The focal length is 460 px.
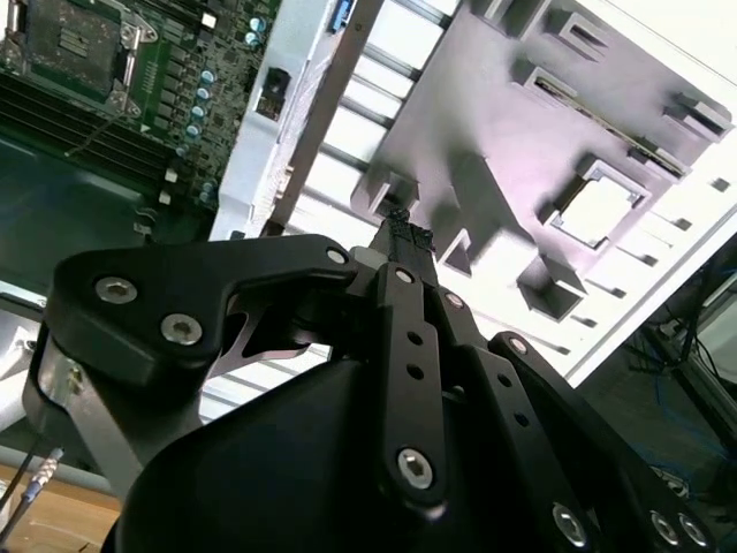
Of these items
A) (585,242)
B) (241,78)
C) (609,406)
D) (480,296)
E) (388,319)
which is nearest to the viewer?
(388,319)

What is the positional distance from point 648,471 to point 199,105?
1.104ft

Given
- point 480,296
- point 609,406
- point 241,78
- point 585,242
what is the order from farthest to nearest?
point 609,406
point 480,296
point 585,242
point 241,78

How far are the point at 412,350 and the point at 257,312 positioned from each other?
0.035 meters

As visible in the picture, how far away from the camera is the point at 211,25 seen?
0.936 ft

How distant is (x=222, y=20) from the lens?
297 millimetres

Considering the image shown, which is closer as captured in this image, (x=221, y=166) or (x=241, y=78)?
(x=241, y=78)

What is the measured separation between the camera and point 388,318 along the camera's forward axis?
0.314 ft

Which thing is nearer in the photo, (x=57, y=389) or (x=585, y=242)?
(x=57, y=389)

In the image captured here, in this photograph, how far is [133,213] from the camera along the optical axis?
1.144ft

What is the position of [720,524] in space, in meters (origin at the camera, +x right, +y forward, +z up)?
(1.575, 2.016, -1.116)

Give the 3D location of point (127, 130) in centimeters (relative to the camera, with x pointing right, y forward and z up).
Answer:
(-17.9, 33.9, 10.8)

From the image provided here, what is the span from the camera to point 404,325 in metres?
0.096

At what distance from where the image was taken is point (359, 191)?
1.238ft

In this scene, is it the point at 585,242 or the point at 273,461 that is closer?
the point at 273,461

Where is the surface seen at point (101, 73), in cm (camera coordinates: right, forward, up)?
(-18.6, 31.7, 14.1)

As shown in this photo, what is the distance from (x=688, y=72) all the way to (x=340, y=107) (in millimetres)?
251

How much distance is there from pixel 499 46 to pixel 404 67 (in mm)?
67

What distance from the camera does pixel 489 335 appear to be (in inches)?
17.91

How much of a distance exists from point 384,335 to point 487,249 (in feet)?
0.539

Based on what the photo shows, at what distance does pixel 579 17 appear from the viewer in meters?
0.284

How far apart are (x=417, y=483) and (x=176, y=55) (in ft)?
1.088

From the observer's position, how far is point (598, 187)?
349mm
